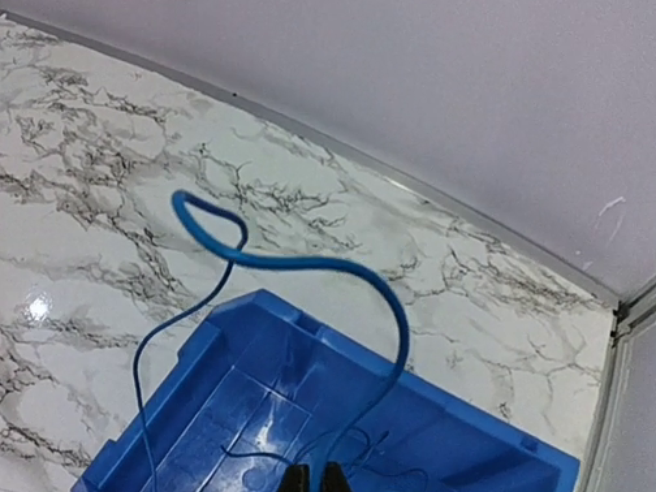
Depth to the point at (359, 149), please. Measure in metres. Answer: 0.481 m.
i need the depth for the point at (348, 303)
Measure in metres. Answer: 0.367 m.
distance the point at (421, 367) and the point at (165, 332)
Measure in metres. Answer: 0.202 m.
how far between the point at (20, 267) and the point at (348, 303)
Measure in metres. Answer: 0.294 m.
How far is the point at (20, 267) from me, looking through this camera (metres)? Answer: 0.335 m.
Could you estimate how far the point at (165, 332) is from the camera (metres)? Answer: 0.327 m.
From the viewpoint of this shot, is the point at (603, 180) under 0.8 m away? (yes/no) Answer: Yes.
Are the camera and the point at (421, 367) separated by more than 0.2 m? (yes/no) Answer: Yes.
